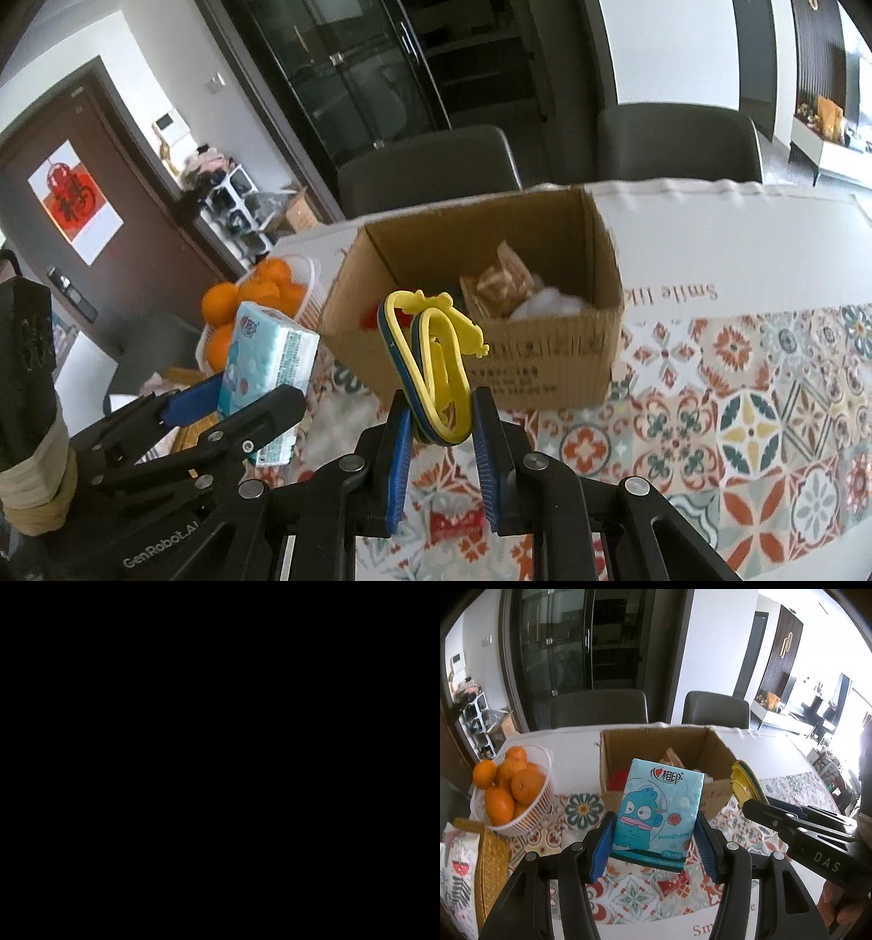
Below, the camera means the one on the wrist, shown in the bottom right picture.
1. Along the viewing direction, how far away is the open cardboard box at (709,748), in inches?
Close to 14.0 in.
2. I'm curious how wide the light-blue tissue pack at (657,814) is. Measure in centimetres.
I'd say 5.0 cm.
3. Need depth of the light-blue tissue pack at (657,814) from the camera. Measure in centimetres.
Close to 10.2 cm.
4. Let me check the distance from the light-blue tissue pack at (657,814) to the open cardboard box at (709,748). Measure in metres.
Straight line: 0.292 m.
